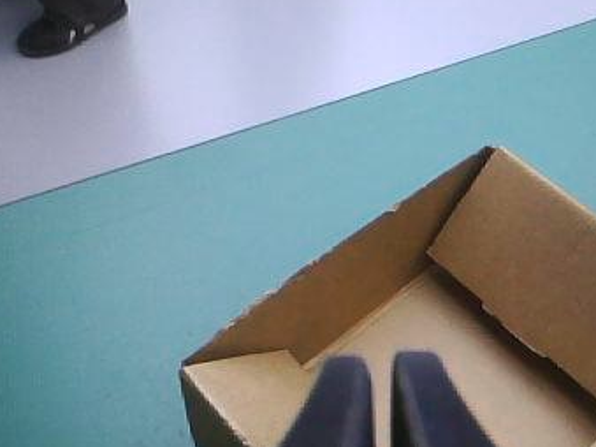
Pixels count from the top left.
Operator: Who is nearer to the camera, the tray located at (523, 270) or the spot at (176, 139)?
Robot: the tray located at (523, 270)
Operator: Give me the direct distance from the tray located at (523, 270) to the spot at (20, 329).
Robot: 370 millimetres
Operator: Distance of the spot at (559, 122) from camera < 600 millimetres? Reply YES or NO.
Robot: NO
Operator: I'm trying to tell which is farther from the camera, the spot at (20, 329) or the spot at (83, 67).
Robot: the spot at (83, 67)
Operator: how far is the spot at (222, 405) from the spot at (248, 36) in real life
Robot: 1621 millimetres
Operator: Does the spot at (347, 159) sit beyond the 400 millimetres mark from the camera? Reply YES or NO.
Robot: YES
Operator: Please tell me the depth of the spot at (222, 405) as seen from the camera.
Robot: 497 millimetres
